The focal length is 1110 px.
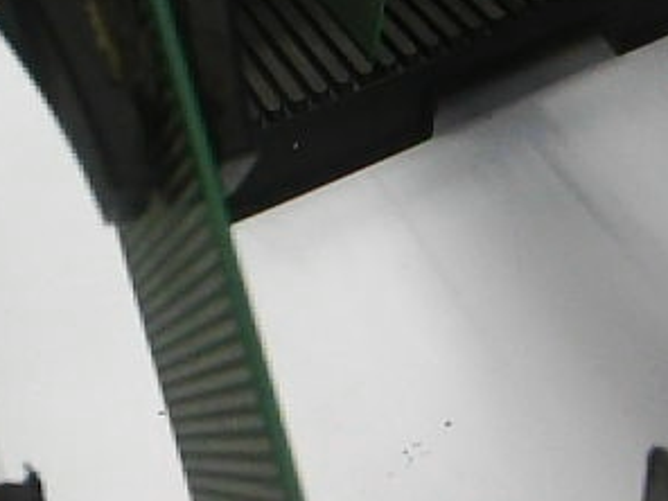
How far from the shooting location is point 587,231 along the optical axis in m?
0.40

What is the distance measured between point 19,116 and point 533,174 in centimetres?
21.7

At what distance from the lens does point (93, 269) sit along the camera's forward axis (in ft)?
1.36

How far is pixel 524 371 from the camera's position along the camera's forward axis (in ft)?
1.21

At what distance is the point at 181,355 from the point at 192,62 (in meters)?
0.04

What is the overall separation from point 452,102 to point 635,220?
8.4cm

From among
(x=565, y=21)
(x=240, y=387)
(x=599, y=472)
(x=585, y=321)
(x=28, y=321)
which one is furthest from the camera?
(x=565, y=21)

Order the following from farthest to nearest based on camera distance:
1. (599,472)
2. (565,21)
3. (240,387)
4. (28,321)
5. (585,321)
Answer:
(565,21)
(28,321)
(585,321)
(599,472)
(240,387)

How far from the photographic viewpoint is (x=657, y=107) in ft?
1.43

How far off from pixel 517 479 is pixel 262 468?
0.24 metres

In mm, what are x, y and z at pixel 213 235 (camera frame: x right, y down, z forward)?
(-13, -2, 120)

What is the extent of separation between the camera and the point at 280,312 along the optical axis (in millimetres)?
394

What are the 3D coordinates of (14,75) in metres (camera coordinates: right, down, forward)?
(-0.141, -0.077, 0.490)

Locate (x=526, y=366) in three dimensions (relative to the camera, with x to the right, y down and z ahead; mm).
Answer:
(64, 39, 370)

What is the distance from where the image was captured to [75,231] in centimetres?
42.8

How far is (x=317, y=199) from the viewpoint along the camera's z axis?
0.42 meters

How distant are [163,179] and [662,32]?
0.37m

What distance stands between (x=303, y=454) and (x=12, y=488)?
0.834ft

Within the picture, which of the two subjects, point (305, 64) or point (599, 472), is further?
point (305, 64)

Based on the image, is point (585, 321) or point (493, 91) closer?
point (585, 321)

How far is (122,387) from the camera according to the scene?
381mm

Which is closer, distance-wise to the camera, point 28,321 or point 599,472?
point 599,472

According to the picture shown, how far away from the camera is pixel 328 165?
0.42 meters
